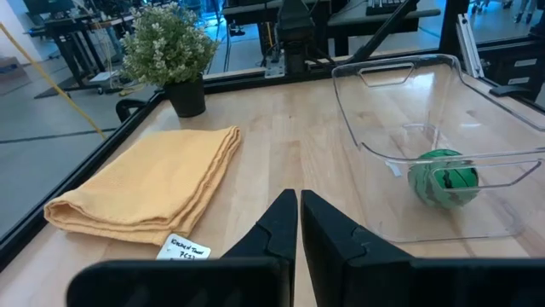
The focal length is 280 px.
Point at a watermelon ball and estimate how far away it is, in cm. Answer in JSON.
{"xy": [453, 178], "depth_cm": 26.3}
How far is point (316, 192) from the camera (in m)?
0.346
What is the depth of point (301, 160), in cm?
40.7
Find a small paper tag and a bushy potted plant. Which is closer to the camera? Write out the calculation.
Small paper tag: pixel (179, 250), depth ≈ 29.3 cm
Bushy potted plant: pixel (169, 47), depth ≈ 47.8 cm
Depths: 29.3 < 47.8
Closer to the camera: small paper tag
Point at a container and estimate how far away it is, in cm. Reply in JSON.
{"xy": [417, 109], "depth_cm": 48.4}
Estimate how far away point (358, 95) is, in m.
0.568
